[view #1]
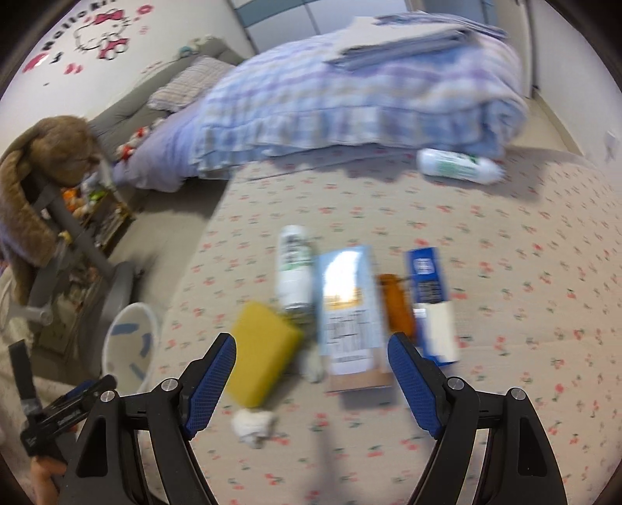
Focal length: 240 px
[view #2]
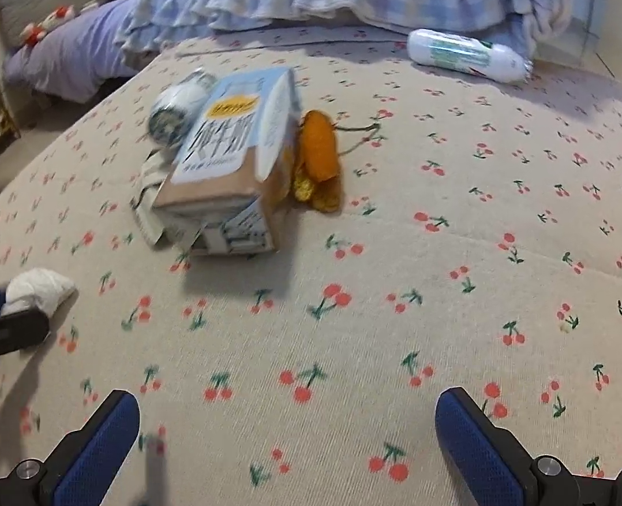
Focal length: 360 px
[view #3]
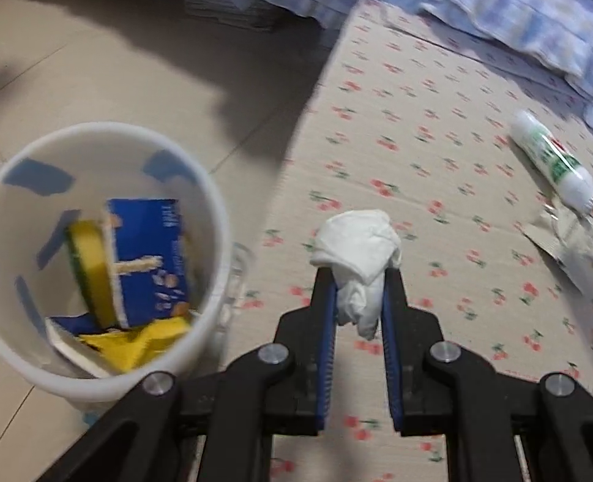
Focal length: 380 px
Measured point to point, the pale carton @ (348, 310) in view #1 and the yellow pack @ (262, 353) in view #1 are 79 mm apart.
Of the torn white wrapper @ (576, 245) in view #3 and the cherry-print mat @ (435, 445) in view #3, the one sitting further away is the torn white wrapper.
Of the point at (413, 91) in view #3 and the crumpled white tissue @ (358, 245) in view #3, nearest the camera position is the crumpled white tissue @ (358, 245) in view #3.
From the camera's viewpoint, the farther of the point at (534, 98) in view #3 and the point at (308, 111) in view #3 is the point at (534, 98) in view #3.
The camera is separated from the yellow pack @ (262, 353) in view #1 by 189 mm.
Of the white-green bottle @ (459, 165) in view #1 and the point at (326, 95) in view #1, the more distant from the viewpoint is the point at (326, 95) in view #1.
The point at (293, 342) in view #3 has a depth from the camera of 86 mm.
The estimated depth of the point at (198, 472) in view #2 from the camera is 101 mm.
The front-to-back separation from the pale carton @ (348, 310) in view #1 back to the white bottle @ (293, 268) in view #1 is 30 mm.
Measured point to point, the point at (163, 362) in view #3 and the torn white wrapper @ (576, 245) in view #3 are 298 mm apart.
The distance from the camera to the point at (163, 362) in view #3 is 180 mm.
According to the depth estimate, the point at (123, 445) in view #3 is 58 mm from the camera.
